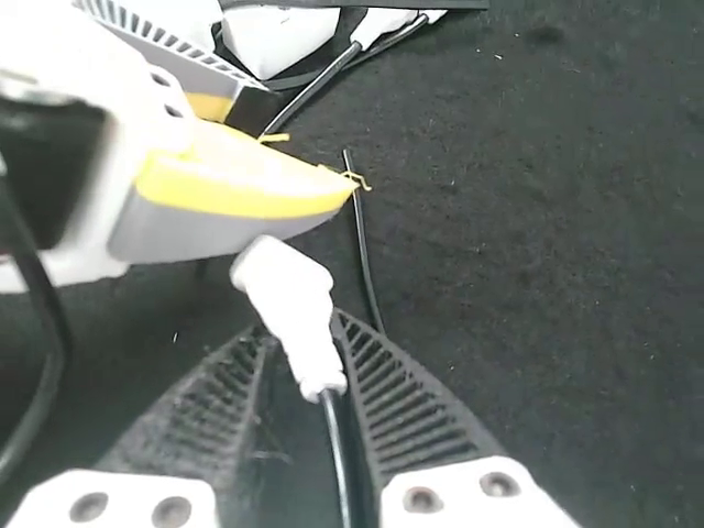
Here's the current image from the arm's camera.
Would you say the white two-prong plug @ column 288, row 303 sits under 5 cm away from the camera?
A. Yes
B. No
B. No
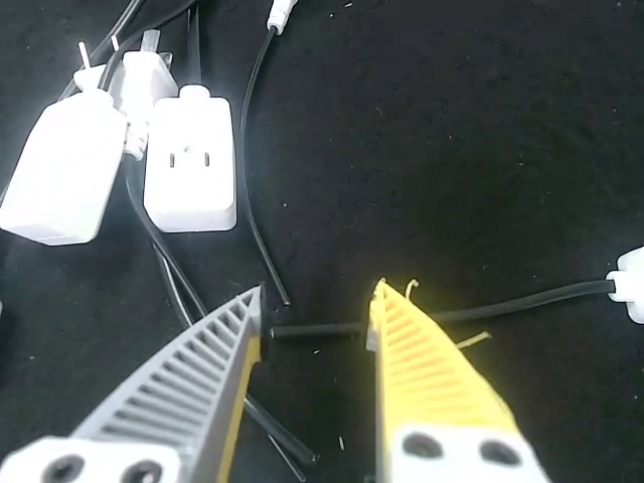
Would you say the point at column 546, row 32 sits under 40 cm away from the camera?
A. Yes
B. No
A. Yes
